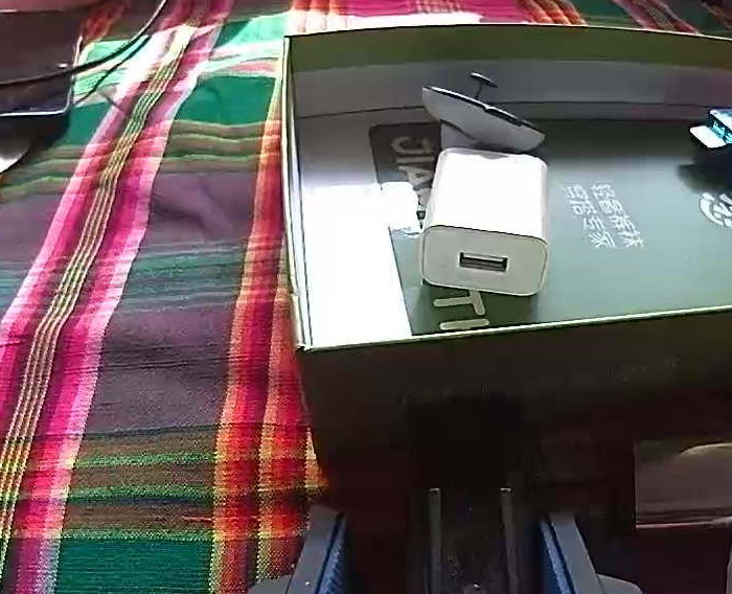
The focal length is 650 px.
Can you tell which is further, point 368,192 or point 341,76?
point 341,76

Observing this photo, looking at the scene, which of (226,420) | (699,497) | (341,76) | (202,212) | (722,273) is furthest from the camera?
(341,76)

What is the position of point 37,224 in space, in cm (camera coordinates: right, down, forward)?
(-11.9, -2.8, 21.1)

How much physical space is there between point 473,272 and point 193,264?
82mm

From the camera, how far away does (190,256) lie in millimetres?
191

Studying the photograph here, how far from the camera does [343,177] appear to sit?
8.30 inches

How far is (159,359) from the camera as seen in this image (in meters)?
0.163

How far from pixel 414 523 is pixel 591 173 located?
0.492 ft

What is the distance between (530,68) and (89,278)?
0.174 metres

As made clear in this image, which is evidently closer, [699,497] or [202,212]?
[699,497]

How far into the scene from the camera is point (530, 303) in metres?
0.169

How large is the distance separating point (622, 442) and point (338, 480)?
6.6 centimetres

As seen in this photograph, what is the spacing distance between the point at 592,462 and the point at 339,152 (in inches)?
5.40

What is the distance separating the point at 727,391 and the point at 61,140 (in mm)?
260

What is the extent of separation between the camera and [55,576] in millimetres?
122

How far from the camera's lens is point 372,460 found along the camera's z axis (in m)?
0.138

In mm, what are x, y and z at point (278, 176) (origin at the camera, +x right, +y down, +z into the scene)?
(-30, -41, 217)

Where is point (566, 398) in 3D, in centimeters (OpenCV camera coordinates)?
(4.3, 2.2, 13.4)

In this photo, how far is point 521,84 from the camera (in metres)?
0.234

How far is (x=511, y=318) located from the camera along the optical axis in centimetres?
16.5

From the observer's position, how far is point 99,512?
13.3 cm

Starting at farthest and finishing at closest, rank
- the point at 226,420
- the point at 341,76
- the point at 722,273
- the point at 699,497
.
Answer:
the point at 341,76, the point at 722,273, the point at 226,420, the point at 699,497

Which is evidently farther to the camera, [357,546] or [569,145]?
[569,145]
